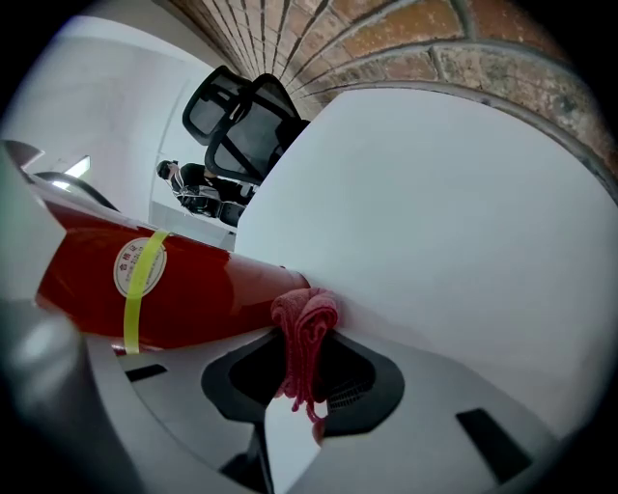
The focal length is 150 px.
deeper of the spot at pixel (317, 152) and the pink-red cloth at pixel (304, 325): The spot at pixel (317, 152).
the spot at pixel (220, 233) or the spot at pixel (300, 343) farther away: The spot at pixel (220, 233).
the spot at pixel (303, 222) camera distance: 8.3 in.
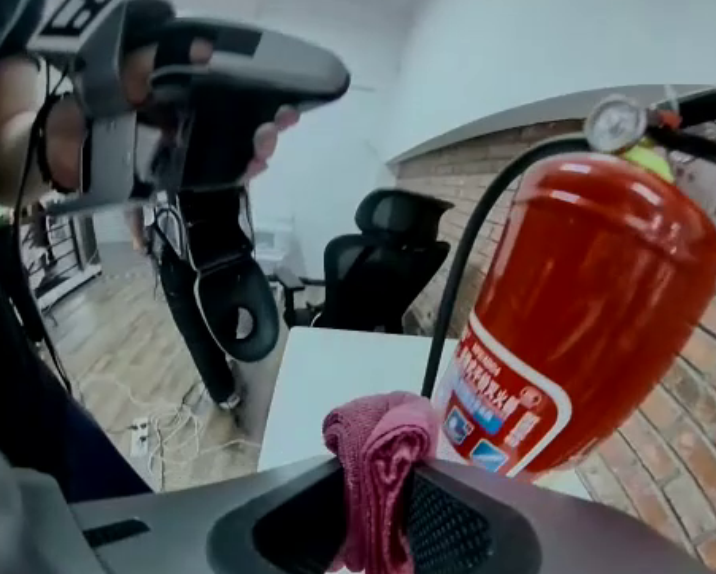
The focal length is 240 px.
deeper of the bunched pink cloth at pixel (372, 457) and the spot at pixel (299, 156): The spot at pixel (299, 156).
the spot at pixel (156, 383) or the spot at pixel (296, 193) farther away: The spot at pixel (296, 193).
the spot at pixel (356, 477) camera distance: 3.1 in.
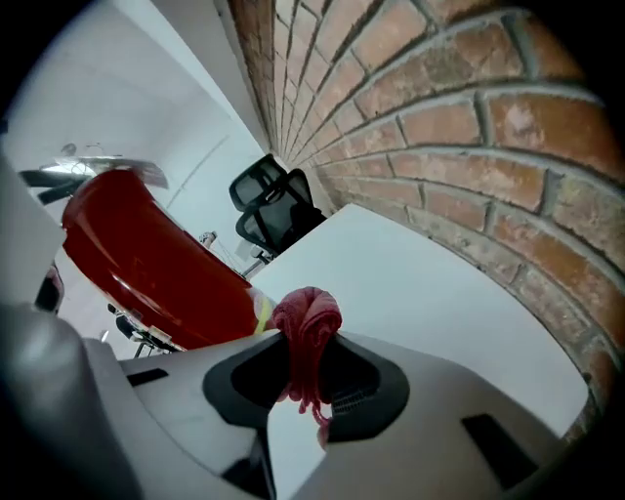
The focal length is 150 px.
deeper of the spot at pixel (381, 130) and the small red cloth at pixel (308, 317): The spot at pixel (381, 130).
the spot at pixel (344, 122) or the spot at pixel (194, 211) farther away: The spot at pixel (194, 211).
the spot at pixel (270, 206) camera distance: 29.5 in.
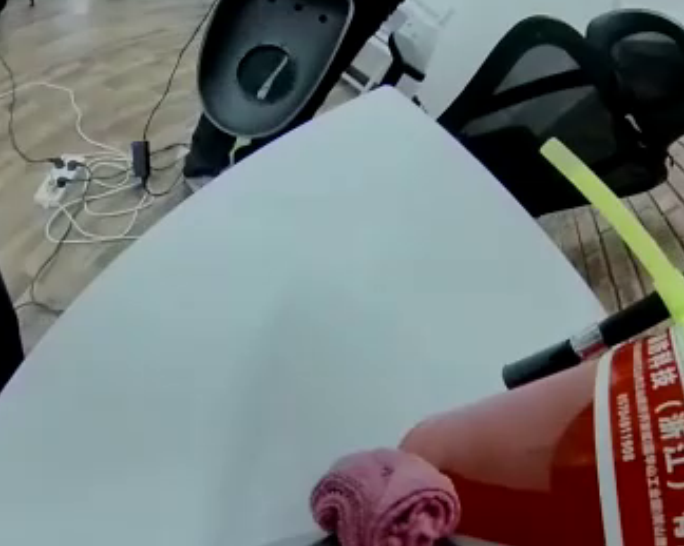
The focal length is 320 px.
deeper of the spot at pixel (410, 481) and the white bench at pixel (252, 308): The white bench at pixel (252, 308).
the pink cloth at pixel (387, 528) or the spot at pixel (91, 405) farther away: The spot at pixel (91, 405).
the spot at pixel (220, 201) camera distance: 8.0 in.
